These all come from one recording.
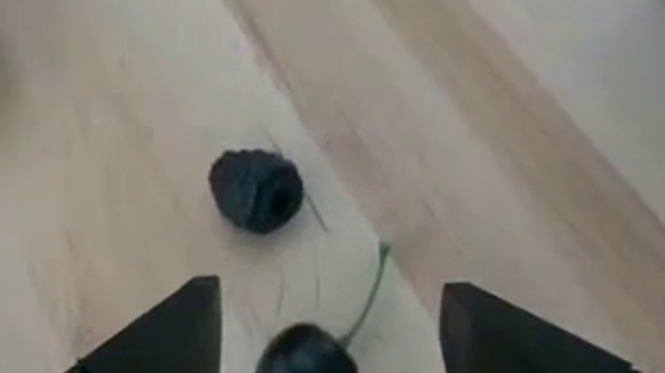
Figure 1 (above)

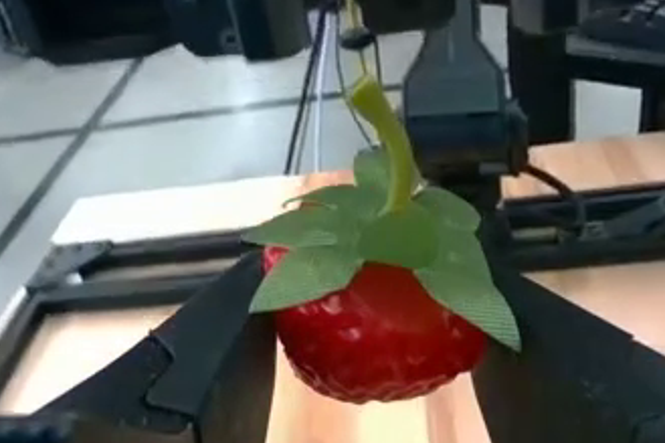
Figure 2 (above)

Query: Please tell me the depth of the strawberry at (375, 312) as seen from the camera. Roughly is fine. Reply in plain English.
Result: It's roughly 0.09 m from the lens.
